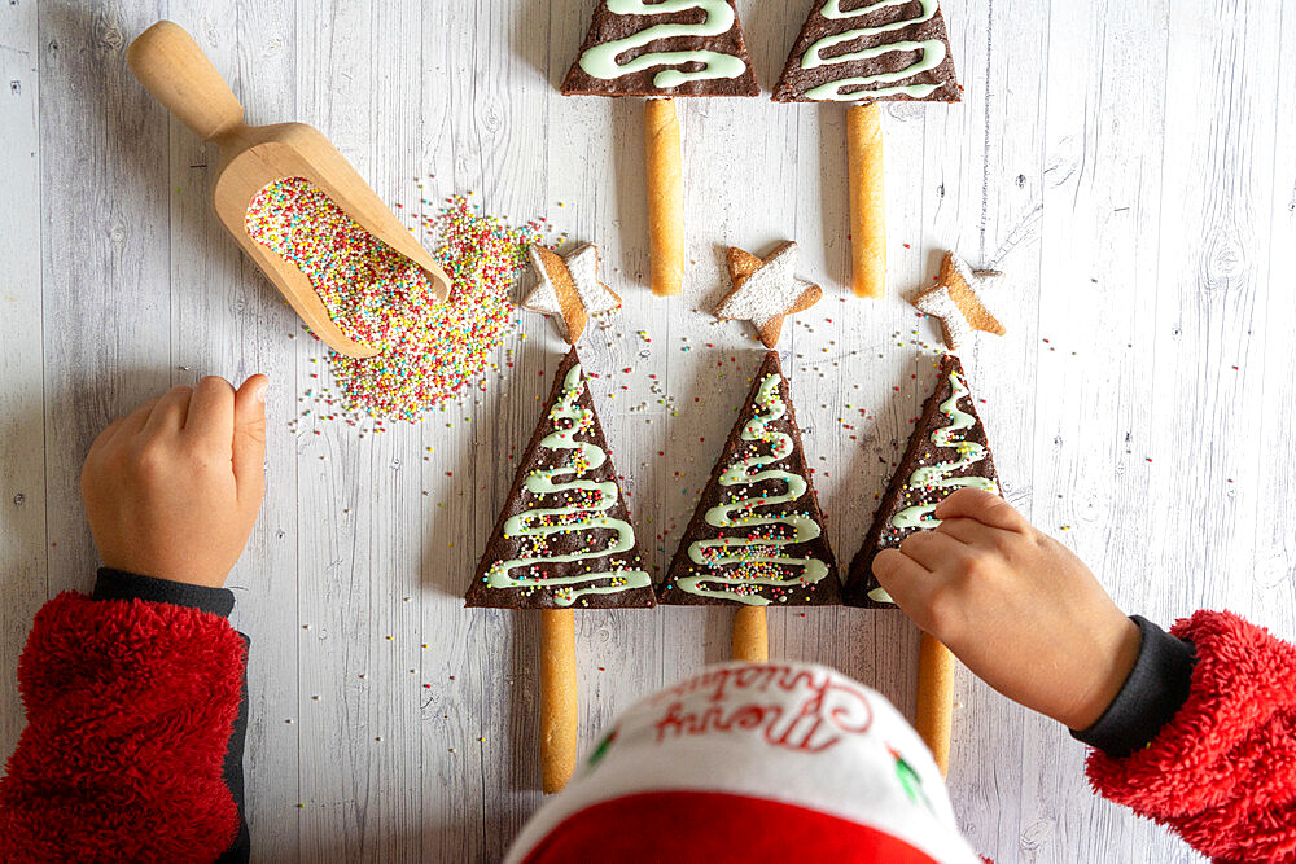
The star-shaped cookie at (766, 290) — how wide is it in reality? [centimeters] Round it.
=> 4
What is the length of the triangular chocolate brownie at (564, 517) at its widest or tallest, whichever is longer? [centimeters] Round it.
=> 11
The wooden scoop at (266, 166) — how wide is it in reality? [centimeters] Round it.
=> 5
